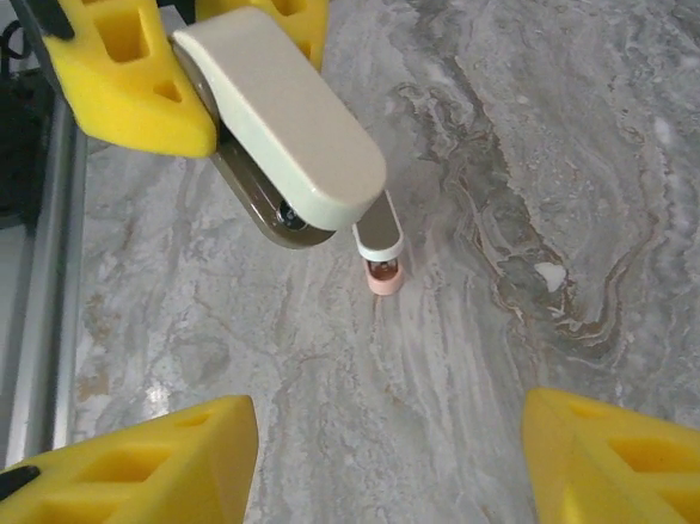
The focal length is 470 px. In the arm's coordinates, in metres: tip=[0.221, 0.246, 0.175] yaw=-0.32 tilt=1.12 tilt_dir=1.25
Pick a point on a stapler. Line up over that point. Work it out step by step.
Stapler: pixel (227, 87)
Going straight down, the gripper lands: below the image
Error right in the image ≈ -0.035 m
Error up in the image ≈ 0.062 m
Image right, in the arm's axes = (cos(yaw), sin(yaw)) = (cos(-0.32), sin(-0.32)) = (0.949, -0.315)
Image up, in the arm's axes = (-sin(yaw), cos(yaw)) = (0.315, 0.949)
Move = error right × image right + error up × image up = -0.035 × (0.949, -0.315) + 0.062 × (0.315, 0.949) = (-0.014, 0.070) m
Goal = tip + move = (0.221, 0.246) + (-0.014, 0.070) = (0.207, 0.316) m
Length of the move = √((-0.014)² + 0.070²) = 0.071 m
Already lined up (within 0.02 m)? 0.071 ≥ 0.02, so no
